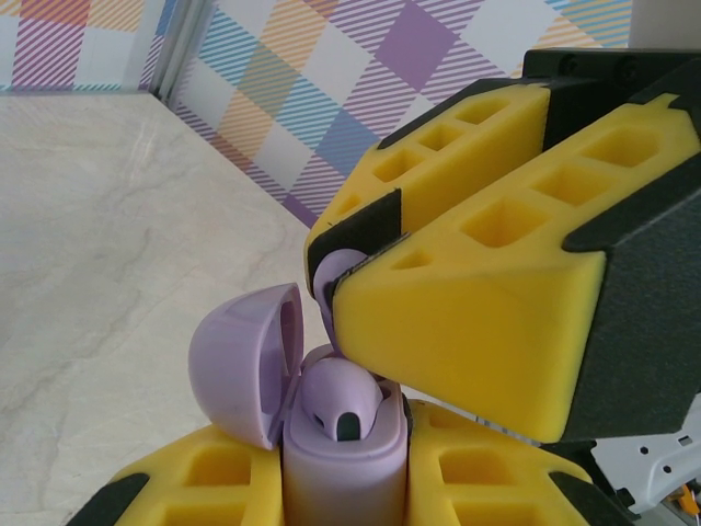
the seated earbud located at [342, 395] breadth: 1.3 cm
the seated earbud located at [342, 395] observed depth: 6.5 cm
depth at the lid located at [246, 351]: 6.3 cm
